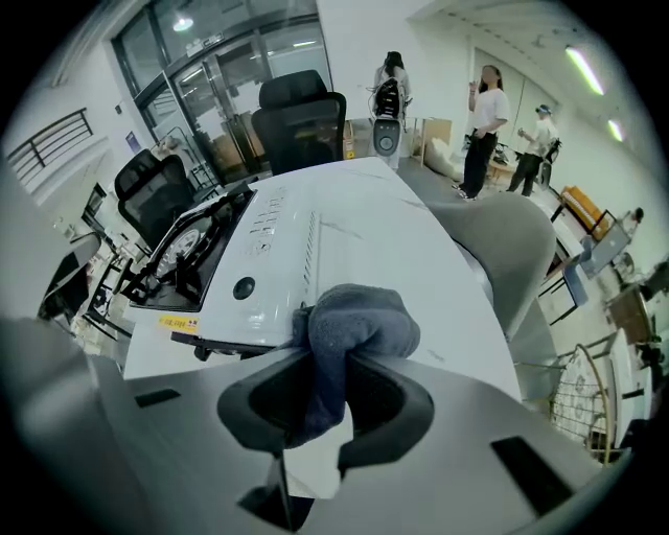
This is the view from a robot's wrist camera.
Give me the range from the camera to the knob seen at [244, 286]. Use a full sentence. The photo places the knob seen at [244, 286] at a depth of 5.0 inches.
How far away from the viewer does the point at [450, 269] sit? Use a full sentence. Measured from the camera, the point at [450, 269] is 7.7 inches away.
Measure the point at [372, 171] to the knob seen at [244, 286], straight line. Use a full sentence. In the real scene, the point at [372, 171] and the knob seen at [244, 286] are separated by 16.9 inches, point to point.
How far away from the viewer does the point at [360, 328] sit? Use a full sentence. From where the picture was taken, the point at [360, 328] is about 3.8 inches away.
Which is the more distant of the point at [299, 225] and the point at [372, 171]? Use a full sentence. From the camera's viewpoint, the farther of the point at [299, 225] and the point at [372, 171] is the point at [372, 171].
If you measured from the camera, how much farther would the point at [415, 160] be than the point at [463, 178]? Use a full sentence. The camera's distance to the point at [415, 160] is greater than its distance to the point at [463, 178] by 12.3 inches.
